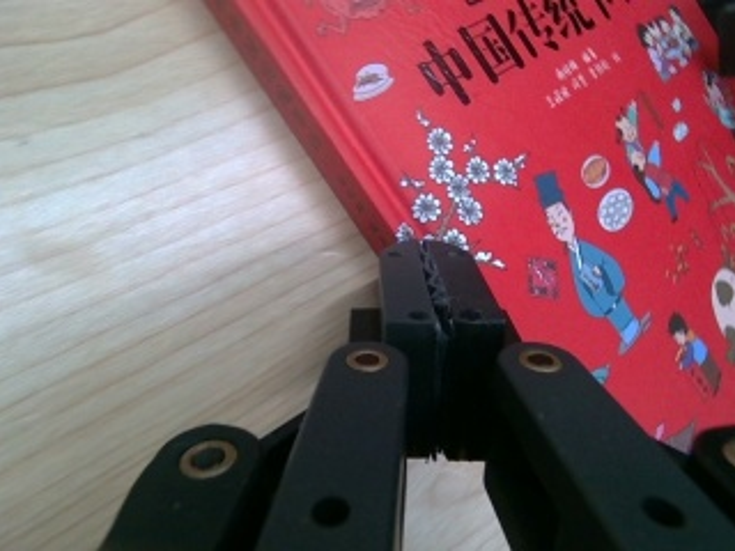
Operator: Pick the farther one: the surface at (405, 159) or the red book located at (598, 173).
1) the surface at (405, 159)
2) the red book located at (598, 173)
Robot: 2) the red book located at (598, 173)
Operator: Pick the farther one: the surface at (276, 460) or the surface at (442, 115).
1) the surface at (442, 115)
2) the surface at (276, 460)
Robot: 1) the surface at (442, 115)
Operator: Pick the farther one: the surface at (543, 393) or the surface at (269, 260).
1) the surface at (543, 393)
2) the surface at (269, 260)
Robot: 2) the surface at (269, 260)
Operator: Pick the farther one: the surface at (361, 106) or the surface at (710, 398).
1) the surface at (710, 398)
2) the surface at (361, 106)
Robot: 1) the surface at (710, 398)
